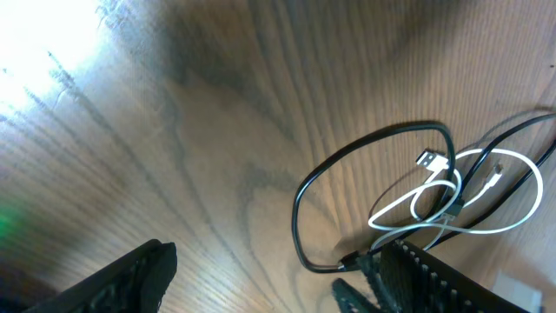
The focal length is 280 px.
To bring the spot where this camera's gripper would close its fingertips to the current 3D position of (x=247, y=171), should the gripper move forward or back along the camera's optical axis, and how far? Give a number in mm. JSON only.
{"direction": "forward", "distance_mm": 77}

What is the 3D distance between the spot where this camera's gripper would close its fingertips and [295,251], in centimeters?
15.8

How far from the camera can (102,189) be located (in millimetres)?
148

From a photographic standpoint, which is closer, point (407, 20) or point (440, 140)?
point (407, 20)

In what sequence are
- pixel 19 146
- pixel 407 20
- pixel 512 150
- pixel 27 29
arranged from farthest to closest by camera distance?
pixel 512 150 > pixel 407 20 > pixel 19 146 > pixel 27 29

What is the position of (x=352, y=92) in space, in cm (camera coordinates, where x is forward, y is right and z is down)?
(16.1, 4.1, -3.7)

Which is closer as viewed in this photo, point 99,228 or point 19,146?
point 19,146

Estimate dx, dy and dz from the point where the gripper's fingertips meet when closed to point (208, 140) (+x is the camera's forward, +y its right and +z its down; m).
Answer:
(0.055, -0.037, -0.043)

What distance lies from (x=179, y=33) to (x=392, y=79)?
0.384 ft

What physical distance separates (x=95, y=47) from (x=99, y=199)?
82 mm

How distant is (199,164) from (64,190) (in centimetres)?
6.7

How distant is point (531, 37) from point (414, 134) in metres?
0.090

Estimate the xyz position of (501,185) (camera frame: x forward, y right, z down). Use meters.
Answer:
(0.293, 0.233, 0.030)

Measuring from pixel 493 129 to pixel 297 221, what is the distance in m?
0.175

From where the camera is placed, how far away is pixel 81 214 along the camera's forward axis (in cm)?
15.3

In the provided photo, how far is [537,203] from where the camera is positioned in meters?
0.348

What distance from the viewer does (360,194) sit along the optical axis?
0.735 feet

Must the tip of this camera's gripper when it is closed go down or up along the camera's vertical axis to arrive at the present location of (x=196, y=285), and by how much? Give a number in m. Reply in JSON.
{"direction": "down", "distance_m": 0.071}

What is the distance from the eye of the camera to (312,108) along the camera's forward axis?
6.24 inches

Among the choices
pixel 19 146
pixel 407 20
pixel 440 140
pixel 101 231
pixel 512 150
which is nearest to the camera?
pixel 19 146

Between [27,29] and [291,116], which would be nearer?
[27,29]

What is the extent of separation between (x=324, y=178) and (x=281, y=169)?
36mm

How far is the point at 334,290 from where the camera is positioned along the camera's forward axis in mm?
242

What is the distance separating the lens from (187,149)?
0.150 meters

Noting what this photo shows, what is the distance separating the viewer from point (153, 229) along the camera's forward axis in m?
0.177

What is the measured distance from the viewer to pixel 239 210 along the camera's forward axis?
0.627ft

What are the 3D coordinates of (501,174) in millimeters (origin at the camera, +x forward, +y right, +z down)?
(275, 218, 17)
